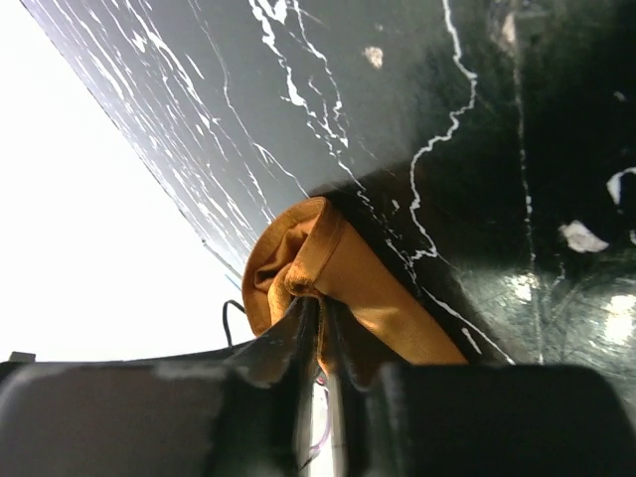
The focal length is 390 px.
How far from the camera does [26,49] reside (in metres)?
0.491

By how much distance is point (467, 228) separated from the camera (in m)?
0.086

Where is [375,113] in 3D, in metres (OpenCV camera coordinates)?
(0.012, -0.028, 0.085)

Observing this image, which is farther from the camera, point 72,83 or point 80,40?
point 72,83

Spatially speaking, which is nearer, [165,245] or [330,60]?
[330,60]

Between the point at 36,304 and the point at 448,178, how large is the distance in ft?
2.362

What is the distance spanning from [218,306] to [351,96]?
778 mm

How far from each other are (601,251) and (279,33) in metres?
0.081

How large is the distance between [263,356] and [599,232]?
6.4cm

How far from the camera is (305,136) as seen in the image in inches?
4.62

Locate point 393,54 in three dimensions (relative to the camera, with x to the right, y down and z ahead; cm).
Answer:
(1.3, -3.4, 6.9)

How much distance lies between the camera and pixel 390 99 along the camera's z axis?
78 millimetres

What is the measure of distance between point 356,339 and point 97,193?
0.632 meters

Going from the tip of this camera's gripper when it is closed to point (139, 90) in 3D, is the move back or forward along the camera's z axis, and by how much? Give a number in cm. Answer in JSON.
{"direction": "forward", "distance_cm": 11.3}

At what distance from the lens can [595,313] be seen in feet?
0.238

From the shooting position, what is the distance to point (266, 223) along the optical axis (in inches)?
9.00

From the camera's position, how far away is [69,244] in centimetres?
60.4

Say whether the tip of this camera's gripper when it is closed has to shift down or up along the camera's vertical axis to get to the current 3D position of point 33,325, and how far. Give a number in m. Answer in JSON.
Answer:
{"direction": "down", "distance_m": 0.113}

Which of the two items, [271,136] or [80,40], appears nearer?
[271,136]

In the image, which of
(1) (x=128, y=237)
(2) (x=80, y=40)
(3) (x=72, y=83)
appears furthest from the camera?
(1) (x=128, y=237)

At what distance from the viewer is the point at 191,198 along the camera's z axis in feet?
1.368

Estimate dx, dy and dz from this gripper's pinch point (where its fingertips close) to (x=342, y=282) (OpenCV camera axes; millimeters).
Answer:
(8, -7, -24)

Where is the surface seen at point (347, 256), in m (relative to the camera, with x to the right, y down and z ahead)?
(0.008, 0.005, 0.126)

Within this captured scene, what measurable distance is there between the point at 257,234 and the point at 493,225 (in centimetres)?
20.7

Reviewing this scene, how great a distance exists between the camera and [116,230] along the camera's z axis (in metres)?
0.639

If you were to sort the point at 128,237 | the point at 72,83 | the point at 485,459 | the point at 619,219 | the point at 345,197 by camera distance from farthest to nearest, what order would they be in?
the point at 128,237 > the point at 72,83 > the point at 345,197 > the point at 619,219 > the point at 485,459

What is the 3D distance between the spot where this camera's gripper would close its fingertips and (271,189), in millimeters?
57
